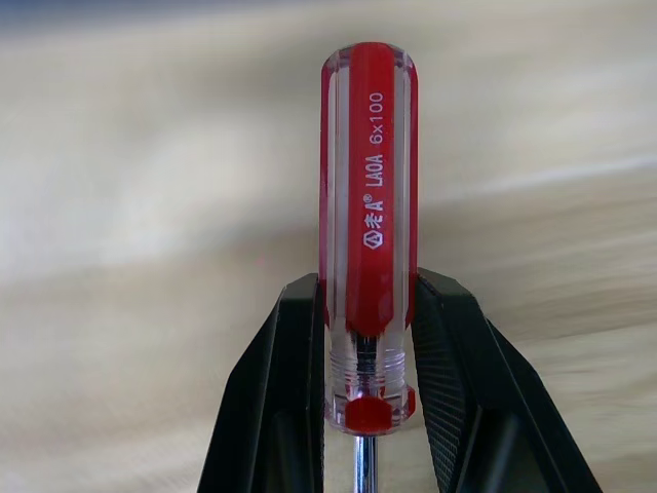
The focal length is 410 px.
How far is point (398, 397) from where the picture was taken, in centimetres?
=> 9.5 cm
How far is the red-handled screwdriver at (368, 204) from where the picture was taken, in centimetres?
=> 8.8 cm
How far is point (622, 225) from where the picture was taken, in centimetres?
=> 14.6 cm
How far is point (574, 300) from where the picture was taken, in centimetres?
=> 13.8 cm
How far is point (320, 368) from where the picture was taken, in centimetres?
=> 6.9 cm
